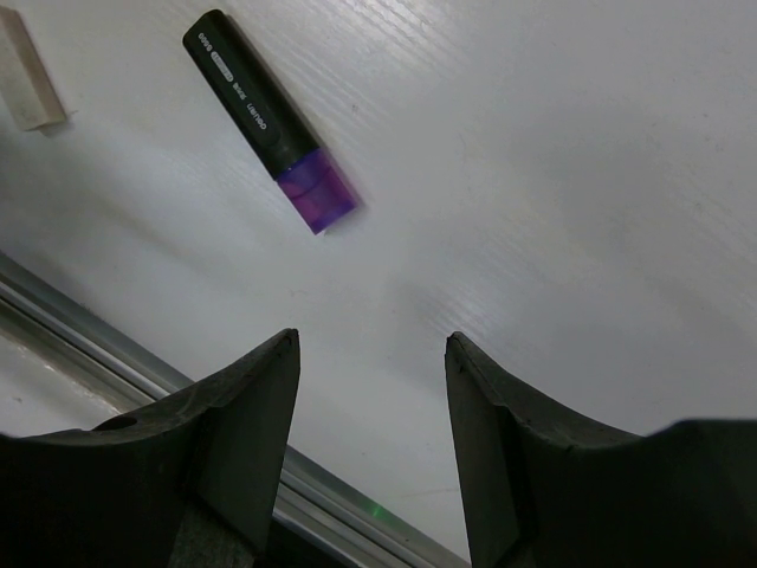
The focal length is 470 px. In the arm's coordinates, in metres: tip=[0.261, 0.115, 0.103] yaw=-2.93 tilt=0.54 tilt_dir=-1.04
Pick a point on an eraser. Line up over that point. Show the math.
Eraser: at (36, 107)
Going straight down, the gripper lands at: (411, 256)
Offset right in the picture ~ -0.188 m
Offset up in the picture ~ 0.071 m
Picture right, in the arm's axes = (cos(yaw), sin(yaw)) = (cos(-2.93), sin(-2.93)) = (-0.978, -0.210)
Picture up, in the arm's axes = (-sin(yaw), cos(yaw)) = (0.210, -0.978)
Move = offset right * picture right + offset up * picture up = -0.188 * (-0.978, -0.210) + 0.071 * (0.210, -0.978) = (0.199, -0.030) m
Target = tip + move = (0.261, 0.115) + (0.199, -0.030) = (0.460, 0.085) m
Length of the move = sqrt(0.199**2 + (-0.030)**2) = 0.201 m
Lined up already (within 0.02 m)? 0.201 >= 0.02, so no
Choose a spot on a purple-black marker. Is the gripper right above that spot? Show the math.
Purple-black marker: at (251, 95)
Going straight down, the gripper lands at: (411, 256)
Offset right in the picture ~ -0.071 m
Offset up in the picture ~ 0.076 m
Picture right, in the arm's axes = (cos(yaw), sin(yaw)) = (cos(-2.93), sin(-2.93)) = (-0.978, -0.210)
Picture up, in the arm's axes = (-sin(yaw), cos(yaw)) = (0.210, -0.978)
Move = offset right * picture right + offset up * picture up = -0.071 * (-0.978, -0.210) + 0.076 * (0.210, -0.978) = (0.085, -0.059) m
Target = tip + move = (0.261, 0.115) + (0.085, -0.059) = (0.346, 0.056) m
Length of the move = sqrt(0.085**2 + (-0.059)**2) = 0.103 m
Lined up (within 0.02 m)? 0.103 >= 0.02, so no
